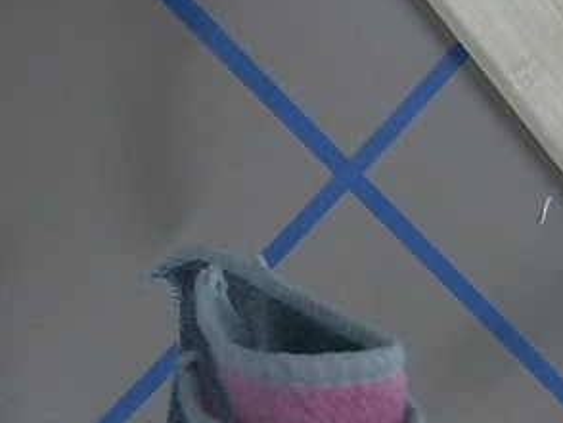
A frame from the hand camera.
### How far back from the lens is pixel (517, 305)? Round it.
46 centimetres

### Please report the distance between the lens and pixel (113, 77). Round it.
38 centimetres

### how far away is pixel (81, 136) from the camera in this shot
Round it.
38 centimetres

